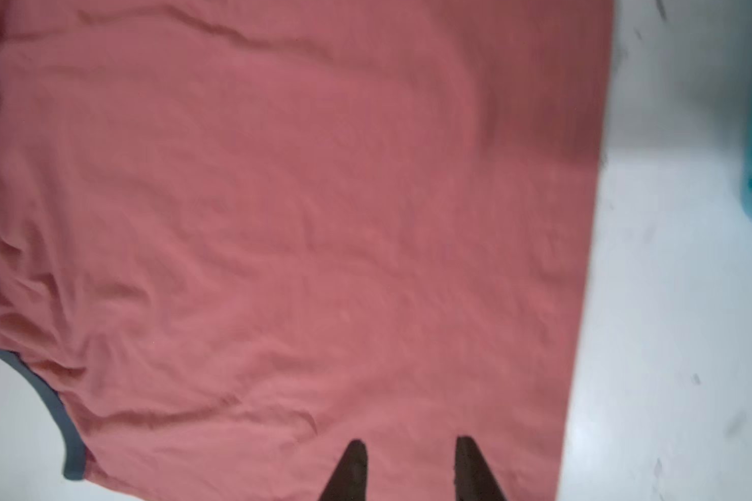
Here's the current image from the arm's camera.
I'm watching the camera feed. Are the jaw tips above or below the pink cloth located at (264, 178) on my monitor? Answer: below
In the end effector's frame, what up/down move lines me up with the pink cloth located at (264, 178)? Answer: up: 0.034 m
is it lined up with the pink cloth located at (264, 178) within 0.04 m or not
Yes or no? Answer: no
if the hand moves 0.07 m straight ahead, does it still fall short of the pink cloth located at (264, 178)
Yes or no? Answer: yes
